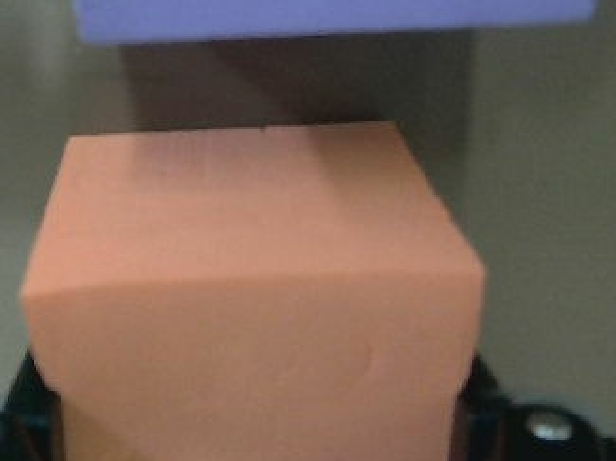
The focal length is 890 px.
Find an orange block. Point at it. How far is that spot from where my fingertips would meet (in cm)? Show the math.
Where the fingertips would meet: pixel (245, 344), depth ≈ 15.9 cm
Orange block: pixel (253, 302), depth ≈ 11.4 cm
Forward = object depth - fingertip depth = 11.4 - 15.9 = -4.5 cm
Right of the fingertips ≈ -0.2 cm
Down from the fingertips ≈ -1.6 cm
Total distance = √(forward² + right² + down²) = √((-4.5)² + (-0.2)² + (-1.6)²) = 4.8 cm
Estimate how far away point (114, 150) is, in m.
0.16
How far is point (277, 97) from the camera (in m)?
0.17
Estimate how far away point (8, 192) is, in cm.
17.4
